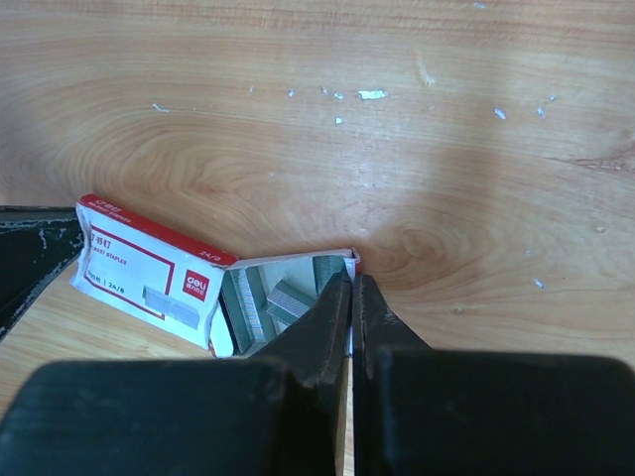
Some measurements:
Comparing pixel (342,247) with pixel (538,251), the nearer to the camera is pixel (538,251).
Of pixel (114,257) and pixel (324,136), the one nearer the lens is pixel (324,136).
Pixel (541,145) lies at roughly 11.6 centimetres from the camera.
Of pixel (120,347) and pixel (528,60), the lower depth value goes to pixel (528,60).
